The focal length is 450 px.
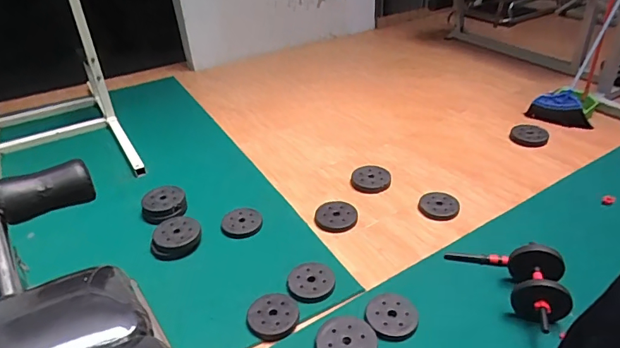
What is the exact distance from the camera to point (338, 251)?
1748 mm

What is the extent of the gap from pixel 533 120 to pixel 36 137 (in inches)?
104.30

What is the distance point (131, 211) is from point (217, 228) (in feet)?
1.913

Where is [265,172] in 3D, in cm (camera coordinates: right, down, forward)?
(-22.2, -1.0, 225.0)

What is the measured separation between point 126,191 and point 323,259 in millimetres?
1092

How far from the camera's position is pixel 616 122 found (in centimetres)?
214.5

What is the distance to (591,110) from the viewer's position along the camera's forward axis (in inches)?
84.73

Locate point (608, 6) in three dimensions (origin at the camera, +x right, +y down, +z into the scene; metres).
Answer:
(1.309, -0.738, 1.966)

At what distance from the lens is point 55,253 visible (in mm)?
1977

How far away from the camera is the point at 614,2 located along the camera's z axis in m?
1.908

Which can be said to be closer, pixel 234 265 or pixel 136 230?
pixel 234 265

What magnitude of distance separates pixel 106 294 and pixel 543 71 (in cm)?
250.6

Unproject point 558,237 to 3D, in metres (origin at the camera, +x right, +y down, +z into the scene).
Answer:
(0.929, 0.239, 1.676)

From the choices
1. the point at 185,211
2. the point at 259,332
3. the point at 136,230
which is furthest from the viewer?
the point at 136,230

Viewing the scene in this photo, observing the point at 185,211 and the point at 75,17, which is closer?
the point at 185,211

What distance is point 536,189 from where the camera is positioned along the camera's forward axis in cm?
197.1

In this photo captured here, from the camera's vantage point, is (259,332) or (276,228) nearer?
(259,332)

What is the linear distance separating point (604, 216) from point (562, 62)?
1.214 meters

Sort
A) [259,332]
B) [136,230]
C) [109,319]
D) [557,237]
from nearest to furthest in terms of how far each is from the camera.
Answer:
[109,319] → [259,332] → [557,237] → [136,230]

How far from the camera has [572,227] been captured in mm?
1704

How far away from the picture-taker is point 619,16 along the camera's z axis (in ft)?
6.487

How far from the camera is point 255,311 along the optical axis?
4.964 feet

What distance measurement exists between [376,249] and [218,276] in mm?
621
